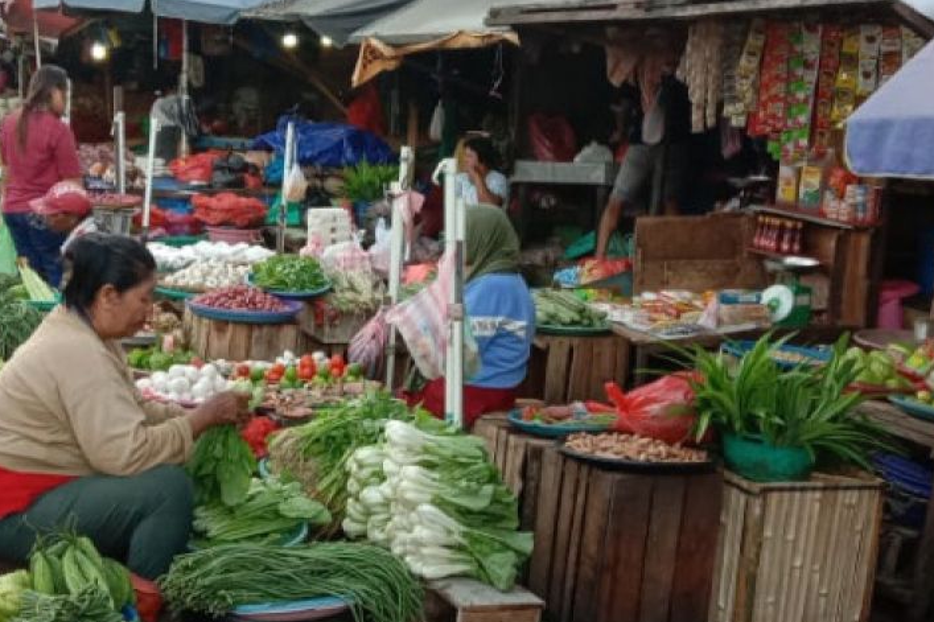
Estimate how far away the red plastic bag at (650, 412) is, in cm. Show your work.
Edges: (606, 396), (695, 396)
Real size ~ 35.6 cm
Apparent size = 695 - 606 = 89 px
Focal length ~ 1270 px
Distance from the camera = focal length * real size / apparent size = 1270 * 35.6 / 89 = 508.0 cm
